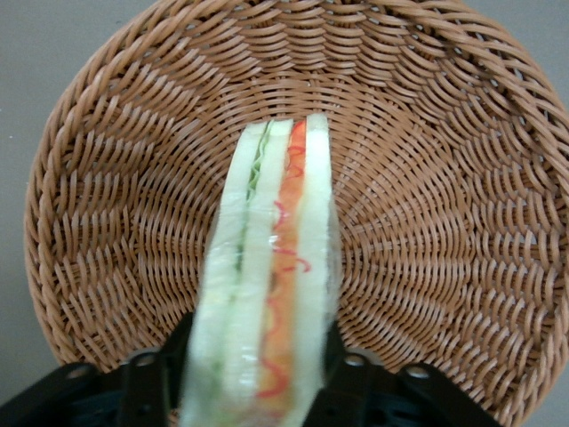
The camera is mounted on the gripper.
### From the camera's point of view, is the basket @ <444, 178> or the sandwich @ <267, 302> farther away? Reply in plain English.
The farther one is the basket.

### hey which is further back, the spot at pixel <301, 406> or the spot at pixel <120, 298>
Reply in plain English.
The spot at pixel <120, 298> is the farther one.

### Is it the spot at pixel <252, 398> or the spot at pixel <116, 334> that's farther from the camera? Reply in plain English.
The spot at pixel <116, 334>, I'd say.

### Can you tell how far the spot at pixel <256, 406> is from the camera? Reply in plain English.
111 mm.

### For this image, determine the depth of the spot at pixel <372, 394>. Reply in plain English.
It's 100 mm away.

